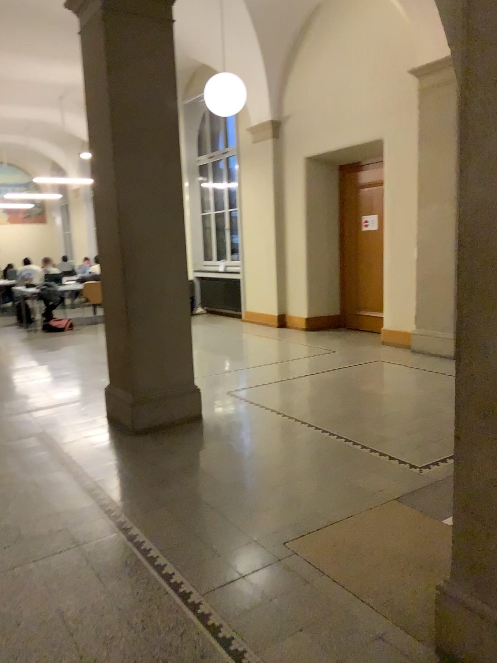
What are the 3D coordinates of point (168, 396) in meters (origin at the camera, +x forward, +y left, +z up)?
(4.34, 0.62, -0.57)

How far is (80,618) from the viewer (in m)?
2.12

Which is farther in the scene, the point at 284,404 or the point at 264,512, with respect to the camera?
the point at 284,404

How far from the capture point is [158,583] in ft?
7.64

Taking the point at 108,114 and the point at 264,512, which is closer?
the point at 264,512

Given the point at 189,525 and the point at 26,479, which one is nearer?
the point at 189,525

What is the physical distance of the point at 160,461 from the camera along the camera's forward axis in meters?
3.64

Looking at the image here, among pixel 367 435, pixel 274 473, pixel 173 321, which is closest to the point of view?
pixel 274 473

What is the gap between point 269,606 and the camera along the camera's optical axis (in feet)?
7.04

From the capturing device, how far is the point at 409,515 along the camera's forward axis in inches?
111

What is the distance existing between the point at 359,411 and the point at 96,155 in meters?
2.91

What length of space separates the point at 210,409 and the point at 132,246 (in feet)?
5.17

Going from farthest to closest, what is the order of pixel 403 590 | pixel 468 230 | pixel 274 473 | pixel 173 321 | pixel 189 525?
pixel 173 321 → pixel 274 473 → pixel 189 525 → pixel 403 590 → pixel 468 230

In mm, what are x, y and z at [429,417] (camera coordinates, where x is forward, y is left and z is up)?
(4203, -1395, -709)

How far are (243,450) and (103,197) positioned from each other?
2.16 metres

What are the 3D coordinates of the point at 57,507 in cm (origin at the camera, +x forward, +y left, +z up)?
(306, 106, -102)

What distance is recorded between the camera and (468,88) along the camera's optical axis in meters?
1.59

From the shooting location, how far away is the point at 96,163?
426 cm

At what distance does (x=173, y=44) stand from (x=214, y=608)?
12.4 feet

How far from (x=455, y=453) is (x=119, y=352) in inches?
114

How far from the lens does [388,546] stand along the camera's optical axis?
252 cm

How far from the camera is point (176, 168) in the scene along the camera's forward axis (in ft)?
13.7

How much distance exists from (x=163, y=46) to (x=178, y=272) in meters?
1.63
